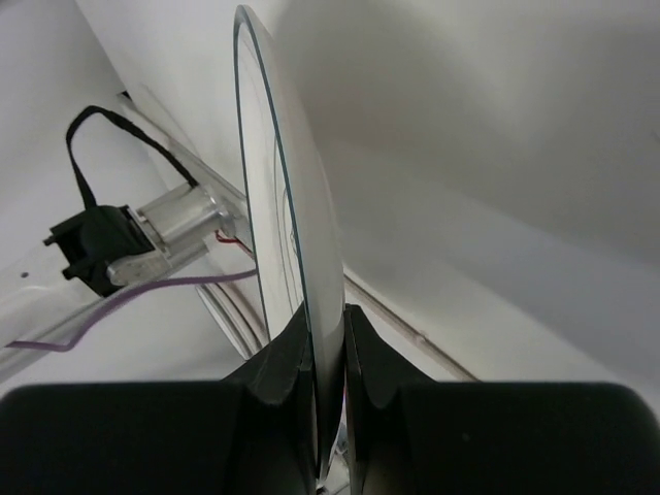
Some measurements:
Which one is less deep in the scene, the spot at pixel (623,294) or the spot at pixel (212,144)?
The spot at pixel (623,294)
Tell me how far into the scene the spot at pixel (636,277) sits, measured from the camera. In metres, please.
0.110 m
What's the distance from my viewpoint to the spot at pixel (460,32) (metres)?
0.110 m
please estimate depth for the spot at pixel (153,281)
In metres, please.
0.454 m
